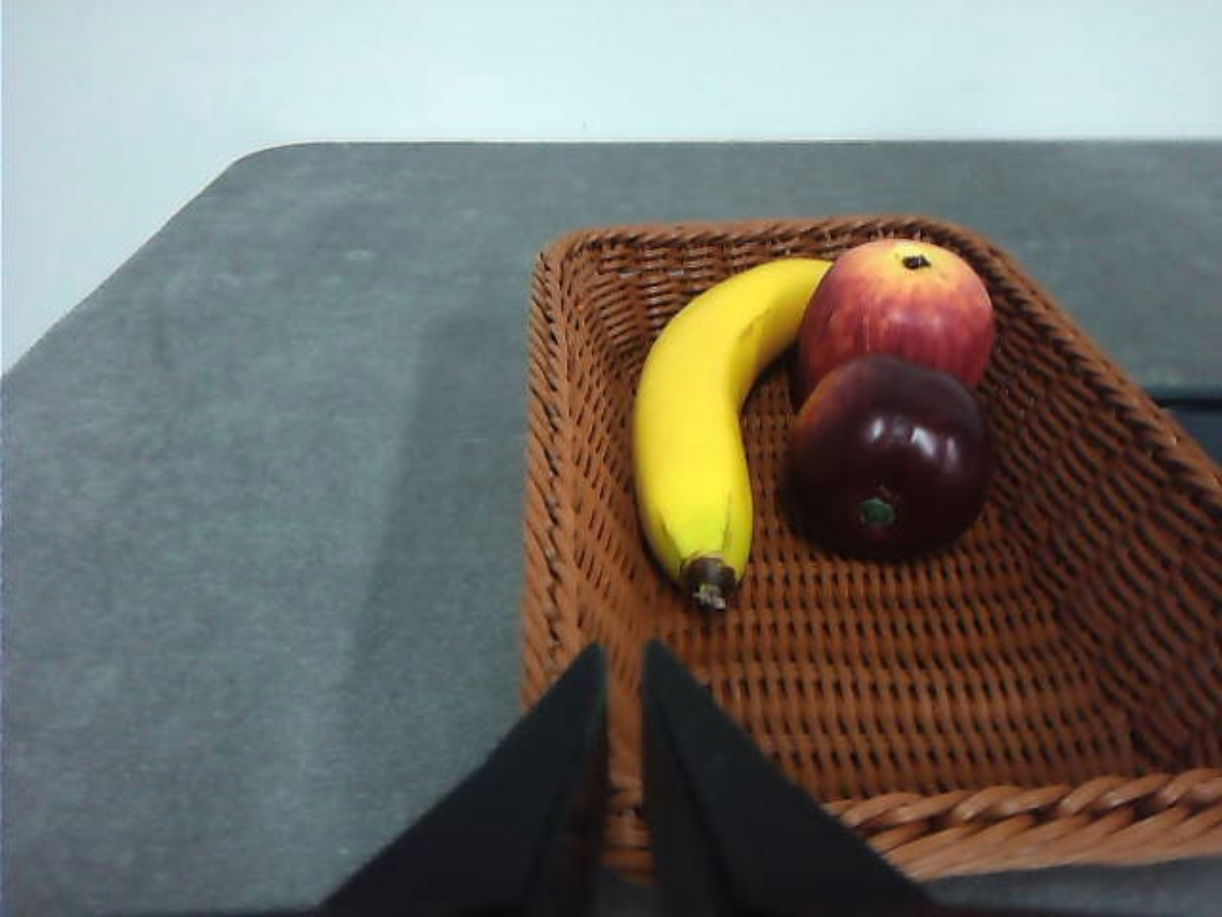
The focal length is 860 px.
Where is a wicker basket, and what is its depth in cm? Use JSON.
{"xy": [955, 767], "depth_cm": 22.8}
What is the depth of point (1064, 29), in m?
0.643
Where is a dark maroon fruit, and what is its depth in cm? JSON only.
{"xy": [888, 461], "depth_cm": 26.1}
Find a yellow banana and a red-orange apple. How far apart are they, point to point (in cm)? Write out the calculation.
Yellow banana: at (697, 409), depth ≈ 29.1 cm
Red-orange apple: at (898, 308), depth ≈ 30.3 cm
Difference across the image ≈ 7.9 cm
Depth difference = 30.3 − 29.1 = 1.2 cm
Straight-line distance = √(difference across the image² + depth difference²) = √(7.9² + 1.2²) = 8.0 cm
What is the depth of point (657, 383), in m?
0.309
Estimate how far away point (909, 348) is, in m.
0.302
